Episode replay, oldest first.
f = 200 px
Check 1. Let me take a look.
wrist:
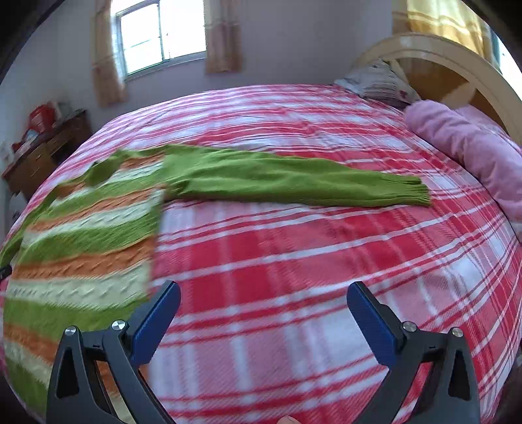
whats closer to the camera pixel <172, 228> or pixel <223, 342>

Pixel <223, 342>.

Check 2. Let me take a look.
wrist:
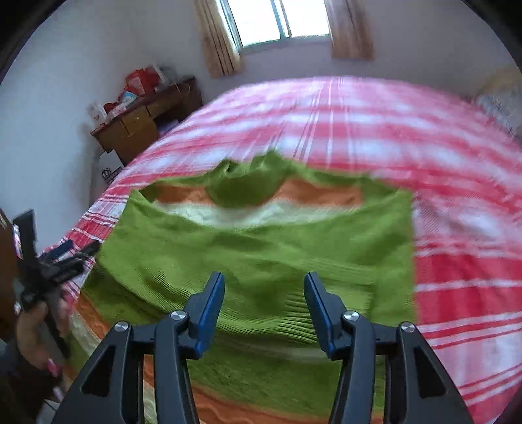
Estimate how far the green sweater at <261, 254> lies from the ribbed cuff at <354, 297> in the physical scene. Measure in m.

About 0.095 meters.

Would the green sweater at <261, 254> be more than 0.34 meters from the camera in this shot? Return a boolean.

False

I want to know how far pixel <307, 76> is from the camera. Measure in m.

About 1.519 meters.

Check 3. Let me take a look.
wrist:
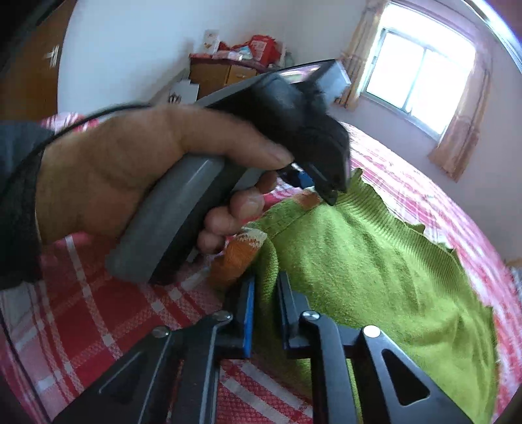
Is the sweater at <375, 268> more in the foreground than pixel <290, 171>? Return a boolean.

True

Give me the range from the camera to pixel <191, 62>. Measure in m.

About 1.297 meters.

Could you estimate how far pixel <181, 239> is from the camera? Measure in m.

About 0.094 meters.

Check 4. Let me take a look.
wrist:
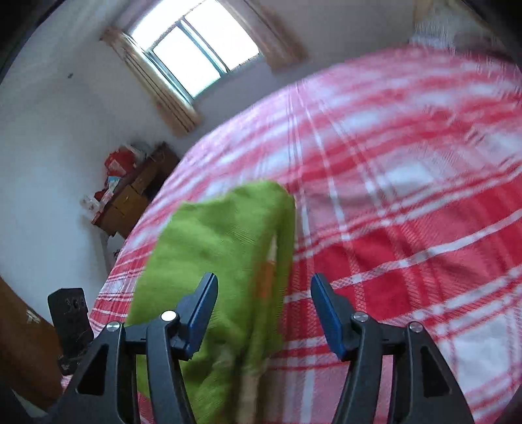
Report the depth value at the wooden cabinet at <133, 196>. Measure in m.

About 1.632 meters.

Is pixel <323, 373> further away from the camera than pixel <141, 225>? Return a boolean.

False

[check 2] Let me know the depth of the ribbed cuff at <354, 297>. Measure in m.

About 0.143 meters.

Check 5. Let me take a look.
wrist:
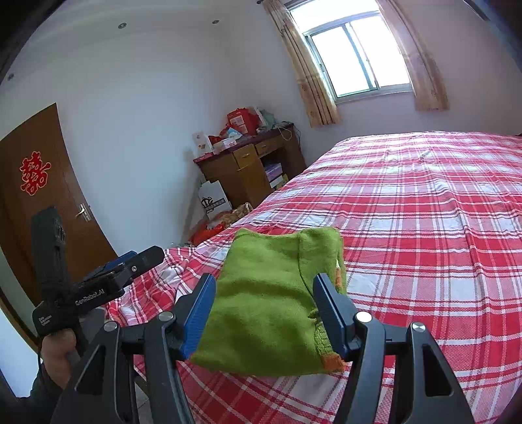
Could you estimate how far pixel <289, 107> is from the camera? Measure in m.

About 2.219 meters.

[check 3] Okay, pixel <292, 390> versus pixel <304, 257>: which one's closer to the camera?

Pixel <292, 390>.

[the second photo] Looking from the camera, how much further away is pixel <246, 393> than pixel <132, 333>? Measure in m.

About 0.050 meters.

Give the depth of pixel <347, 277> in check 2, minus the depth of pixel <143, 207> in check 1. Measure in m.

-0.075 meters.

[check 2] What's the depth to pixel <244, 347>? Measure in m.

About 0.138 meters.

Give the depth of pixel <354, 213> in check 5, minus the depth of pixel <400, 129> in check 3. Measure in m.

-1.033 meters.

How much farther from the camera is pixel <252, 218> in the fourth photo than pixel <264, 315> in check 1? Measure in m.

0.056 meters.

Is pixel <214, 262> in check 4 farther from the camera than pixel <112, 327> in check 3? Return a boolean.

True

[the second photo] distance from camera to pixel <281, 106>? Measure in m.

About 0.568 meters.

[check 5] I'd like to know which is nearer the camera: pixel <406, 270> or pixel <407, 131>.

Pixel <406, 270>.

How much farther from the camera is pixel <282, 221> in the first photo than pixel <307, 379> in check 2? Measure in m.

0.097 meters.

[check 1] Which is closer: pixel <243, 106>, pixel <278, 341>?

Pixel <278, 341>.

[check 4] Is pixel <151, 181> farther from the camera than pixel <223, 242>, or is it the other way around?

Pixel <151, 181>.

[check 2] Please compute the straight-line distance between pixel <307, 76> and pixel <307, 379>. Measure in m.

About 2.135 meters.

